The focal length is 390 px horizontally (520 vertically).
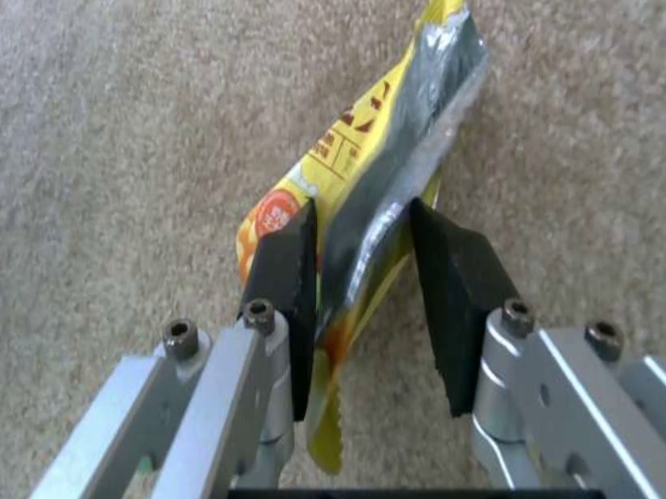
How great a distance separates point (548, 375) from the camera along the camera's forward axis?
0.221ft

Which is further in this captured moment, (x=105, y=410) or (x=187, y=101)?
(x=187, y=101)

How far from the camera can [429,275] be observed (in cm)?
11.1

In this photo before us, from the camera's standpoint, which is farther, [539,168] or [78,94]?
[78,94]

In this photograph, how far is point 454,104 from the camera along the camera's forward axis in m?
0.117

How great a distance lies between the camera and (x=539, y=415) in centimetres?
7.0

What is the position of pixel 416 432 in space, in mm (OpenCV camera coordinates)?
(28, 46, 133)

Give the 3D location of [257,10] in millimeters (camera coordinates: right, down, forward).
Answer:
(-37, -89, 191)

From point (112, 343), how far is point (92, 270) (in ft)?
0.111

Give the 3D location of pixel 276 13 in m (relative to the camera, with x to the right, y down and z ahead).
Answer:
(-0.027, -0.086, 0.186)

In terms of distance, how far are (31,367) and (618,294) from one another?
26.1 cm

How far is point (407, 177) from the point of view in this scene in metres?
0.117

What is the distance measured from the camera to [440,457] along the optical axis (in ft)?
0.423

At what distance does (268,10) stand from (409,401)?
14.9 centimetres

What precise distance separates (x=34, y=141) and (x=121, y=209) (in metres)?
0.086

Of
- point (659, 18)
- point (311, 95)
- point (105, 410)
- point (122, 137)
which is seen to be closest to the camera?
point (105, 410)

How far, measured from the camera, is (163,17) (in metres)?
0.214

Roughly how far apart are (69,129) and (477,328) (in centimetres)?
24.1

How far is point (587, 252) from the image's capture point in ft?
0.406

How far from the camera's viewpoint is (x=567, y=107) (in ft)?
0.435

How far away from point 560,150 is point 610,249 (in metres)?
0.028

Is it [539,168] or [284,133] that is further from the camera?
[284,133]

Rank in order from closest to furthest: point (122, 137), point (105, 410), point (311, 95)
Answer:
point (105, 410)
point (311, 95)
point (122, 137)
